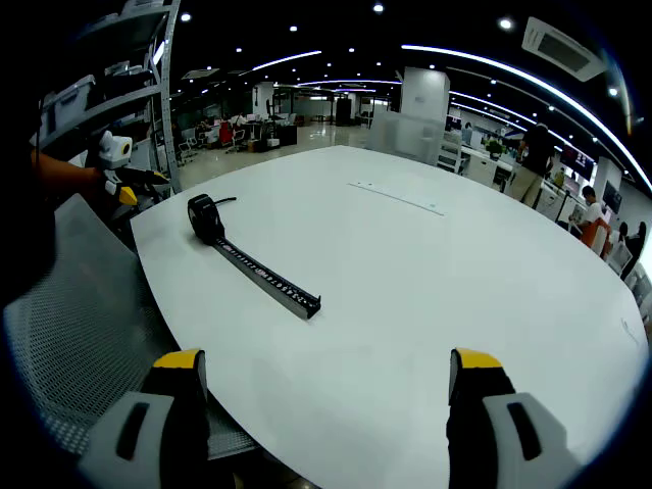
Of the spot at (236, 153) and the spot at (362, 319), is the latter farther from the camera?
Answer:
No
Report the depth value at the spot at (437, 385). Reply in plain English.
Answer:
Depth: 0.177 m.
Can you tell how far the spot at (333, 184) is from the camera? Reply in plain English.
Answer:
That's 0.636 m.
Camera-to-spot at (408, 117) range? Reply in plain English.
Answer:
Somewhere near 1.060 m.
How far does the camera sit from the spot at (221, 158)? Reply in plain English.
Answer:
It's 4.151 m away.
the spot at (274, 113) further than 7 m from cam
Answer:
No
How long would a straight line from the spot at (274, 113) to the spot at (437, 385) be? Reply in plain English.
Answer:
It's about 6.567 m.
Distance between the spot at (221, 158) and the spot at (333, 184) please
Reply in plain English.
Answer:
That's roughly 4.572 m.
